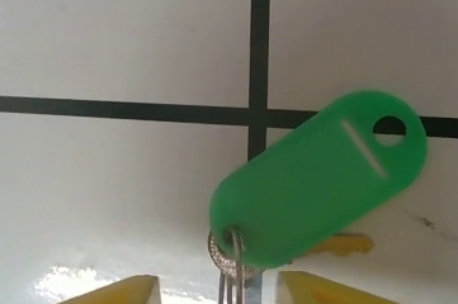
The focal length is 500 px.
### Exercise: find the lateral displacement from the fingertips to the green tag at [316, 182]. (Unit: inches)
0.8 in to the right, more or less.

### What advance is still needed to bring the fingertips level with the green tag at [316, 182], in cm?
Approx. 1.7 cm.

